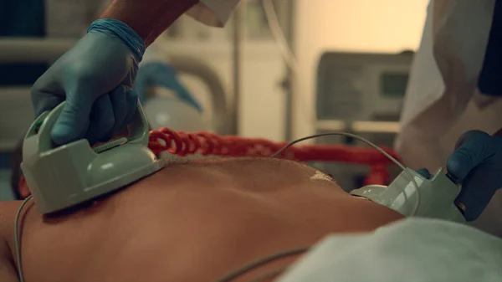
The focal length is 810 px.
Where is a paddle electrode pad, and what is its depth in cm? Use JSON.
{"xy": [83, 164], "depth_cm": 96.3}
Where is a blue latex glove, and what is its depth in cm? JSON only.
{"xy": [93, 84], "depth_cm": 103.3}
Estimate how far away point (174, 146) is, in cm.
127.8
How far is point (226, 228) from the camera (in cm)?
85.2
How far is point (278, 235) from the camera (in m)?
0.837
